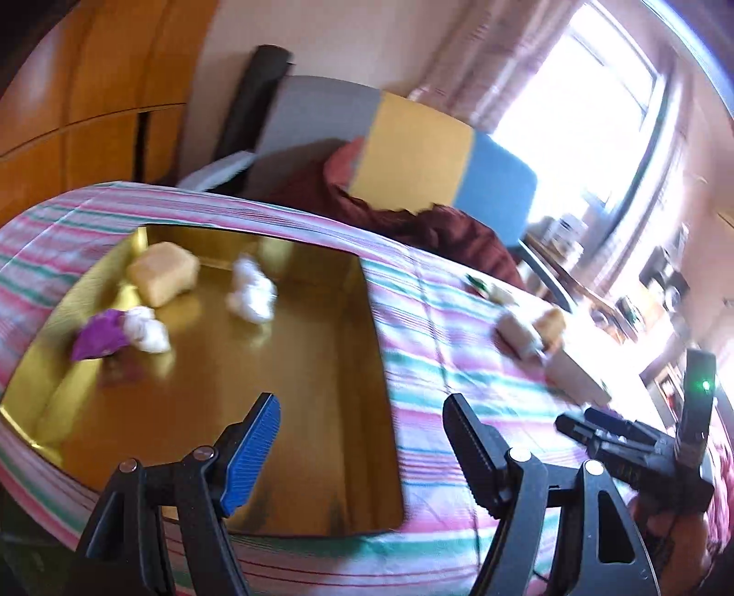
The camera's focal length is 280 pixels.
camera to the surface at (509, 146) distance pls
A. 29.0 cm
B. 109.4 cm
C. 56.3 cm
B
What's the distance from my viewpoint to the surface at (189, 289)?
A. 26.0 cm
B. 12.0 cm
A
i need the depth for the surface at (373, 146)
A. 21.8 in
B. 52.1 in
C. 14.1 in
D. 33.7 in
D
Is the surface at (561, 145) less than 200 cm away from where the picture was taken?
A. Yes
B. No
A
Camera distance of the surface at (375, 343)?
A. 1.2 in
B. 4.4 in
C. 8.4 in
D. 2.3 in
C
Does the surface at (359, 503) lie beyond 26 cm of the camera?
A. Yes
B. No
B
